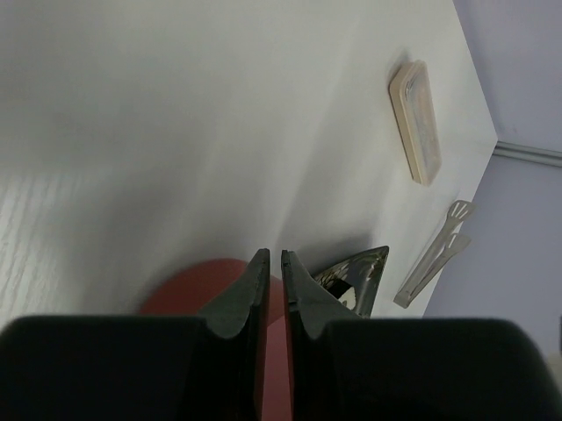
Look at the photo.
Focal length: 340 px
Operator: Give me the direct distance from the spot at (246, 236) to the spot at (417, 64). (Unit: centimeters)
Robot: 27.2
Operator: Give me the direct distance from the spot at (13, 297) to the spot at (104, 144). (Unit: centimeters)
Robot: 9.8
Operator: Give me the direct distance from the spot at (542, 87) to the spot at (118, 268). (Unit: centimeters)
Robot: 68.6
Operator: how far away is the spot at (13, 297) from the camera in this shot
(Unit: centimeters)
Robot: 18.7
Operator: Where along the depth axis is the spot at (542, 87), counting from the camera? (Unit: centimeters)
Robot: 56.5
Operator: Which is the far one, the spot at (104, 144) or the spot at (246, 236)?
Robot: spot at (246, 236)
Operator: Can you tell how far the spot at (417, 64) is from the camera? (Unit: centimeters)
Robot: 37.9
